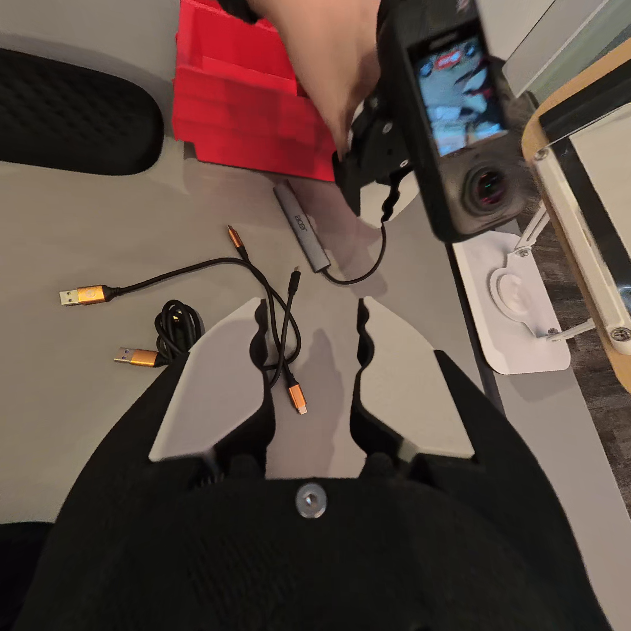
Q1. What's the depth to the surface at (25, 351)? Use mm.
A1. The depth is 208 mm.

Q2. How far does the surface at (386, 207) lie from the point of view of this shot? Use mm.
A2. About 266 mm from the camera.

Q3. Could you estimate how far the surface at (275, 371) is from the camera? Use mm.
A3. Estimated at 261 mm.

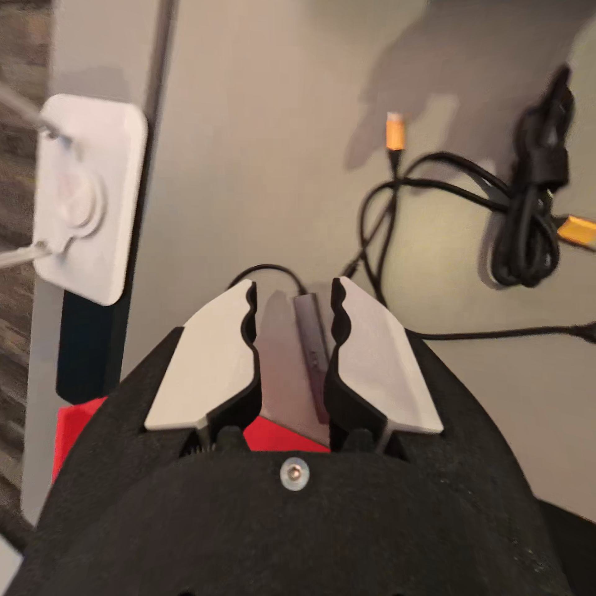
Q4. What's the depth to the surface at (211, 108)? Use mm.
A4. The depth is 242 mm.

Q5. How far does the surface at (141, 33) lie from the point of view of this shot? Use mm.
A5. About 257 mm from the camera.

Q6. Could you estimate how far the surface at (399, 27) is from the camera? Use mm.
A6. Estimated at 188 mm.

